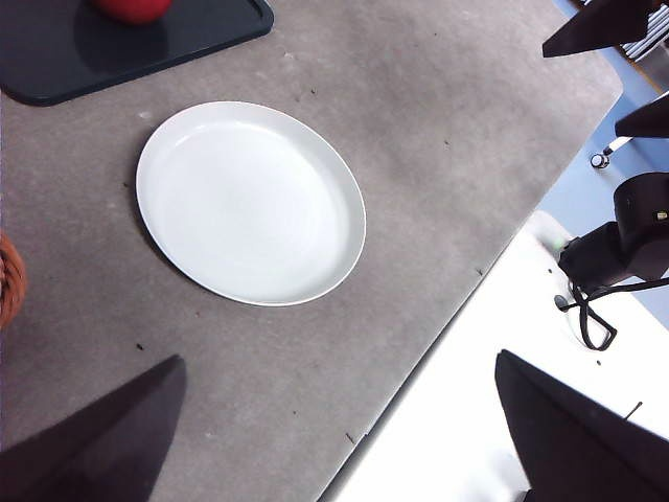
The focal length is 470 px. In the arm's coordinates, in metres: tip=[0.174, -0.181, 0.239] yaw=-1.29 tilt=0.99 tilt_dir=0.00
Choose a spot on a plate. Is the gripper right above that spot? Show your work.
Plate: at (251, 202)
Where the gripper would land: (208, 480)
Offset right in the picture ~ 0.002 m
Offset up in the picture ~ 0.206 m
Picture right, in the arm's axes = (cos(yaw), sin(yaw)) = (cos(-1.29), sin(-1.29)) = (0.277, -0.961)
Picture up, in the arm's axes = (-sin(yaw), cos(yaw)) = (0.961, 0.277)
Move = offset right * picture right + offset up * picture up = 0.002 * (0.277, -0.961) + 0.206 * (0.961, 0.277) = (0.199, 0.055) m
New position = tip + move = (0.174, -0.181) + (0.199, 0.055) = (0.373, -0.126) m
Length of the move = sqrt(0.199**2 + 0.055**2) = 0.206 m
Lined up (within 0.02 m)? 0.206 >= 0.02, so no
